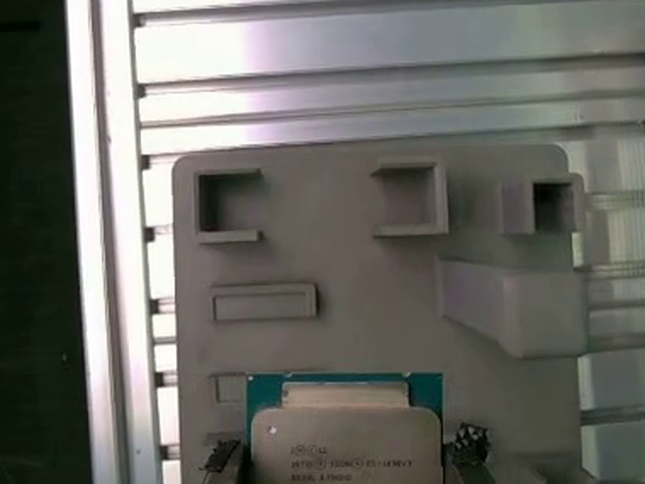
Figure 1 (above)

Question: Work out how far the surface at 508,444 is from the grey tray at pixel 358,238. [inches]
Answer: 5.5 inches

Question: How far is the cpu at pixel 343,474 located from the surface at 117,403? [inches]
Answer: 9.9 inches

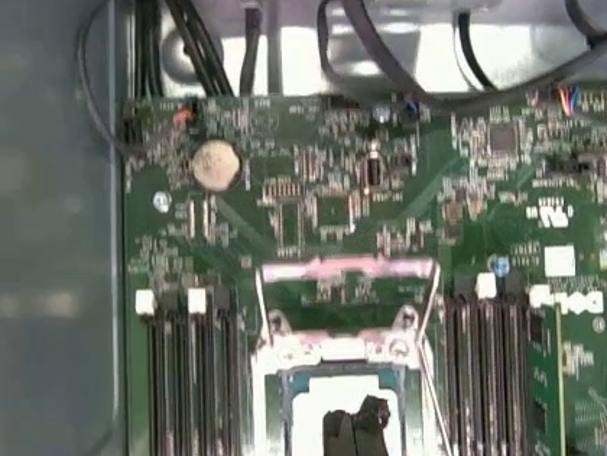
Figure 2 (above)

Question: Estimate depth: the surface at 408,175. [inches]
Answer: 9.7 inches

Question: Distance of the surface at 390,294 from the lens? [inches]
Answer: 9.7 inches

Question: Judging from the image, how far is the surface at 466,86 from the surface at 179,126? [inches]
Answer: 5.1 inches

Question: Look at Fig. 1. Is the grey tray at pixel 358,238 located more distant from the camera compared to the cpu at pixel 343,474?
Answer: Yes

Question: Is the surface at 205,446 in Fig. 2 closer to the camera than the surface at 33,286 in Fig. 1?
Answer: Yes

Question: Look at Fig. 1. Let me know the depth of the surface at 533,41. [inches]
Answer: 14.8 inches

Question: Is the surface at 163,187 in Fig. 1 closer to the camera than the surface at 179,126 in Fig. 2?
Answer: No

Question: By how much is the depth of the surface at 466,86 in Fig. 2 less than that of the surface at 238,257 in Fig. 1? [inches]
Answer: 4.2 inches

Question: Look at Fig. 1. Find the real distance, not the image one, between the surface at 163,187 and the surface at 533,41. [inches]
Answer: 8.8 inches

